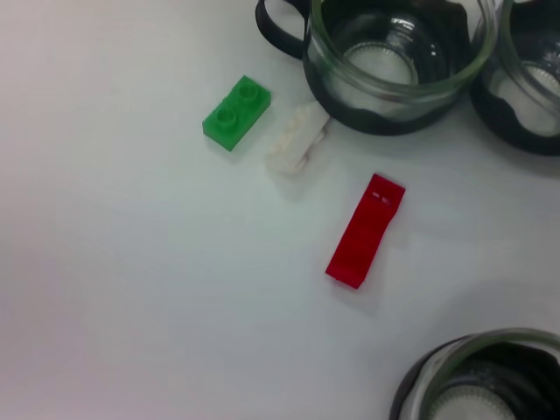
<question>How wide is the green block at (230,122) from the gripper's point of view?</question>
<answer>18 millimeters</answer>
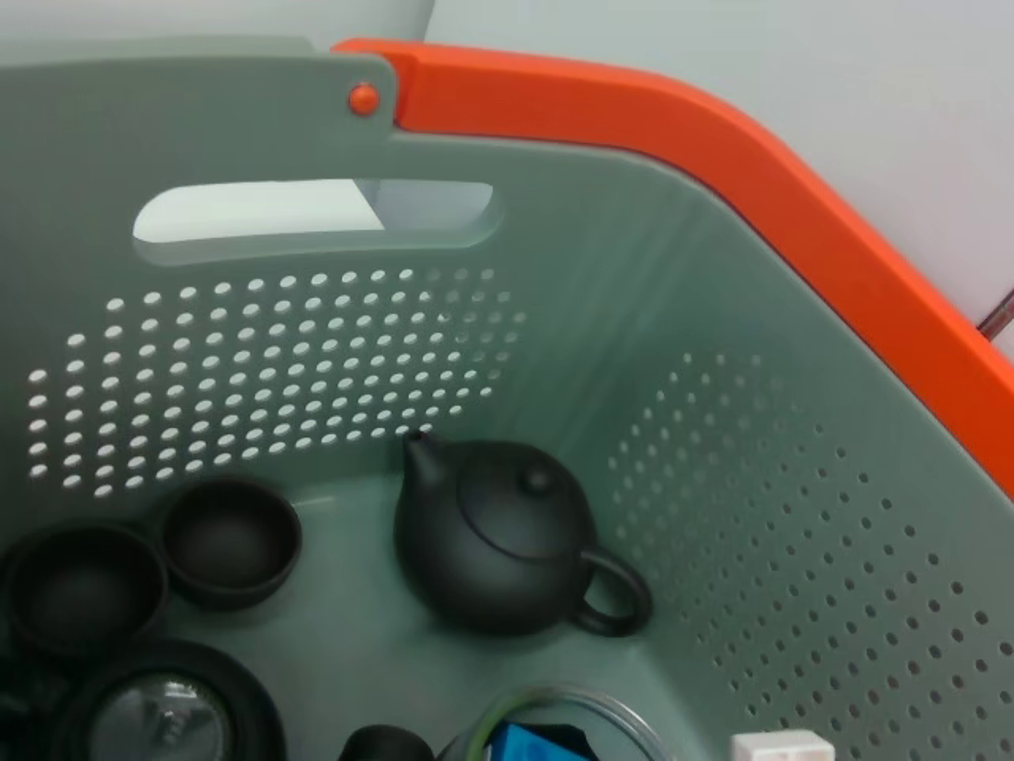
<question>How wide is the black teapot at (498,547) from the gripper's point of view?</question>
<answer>82 millimeters</answer>
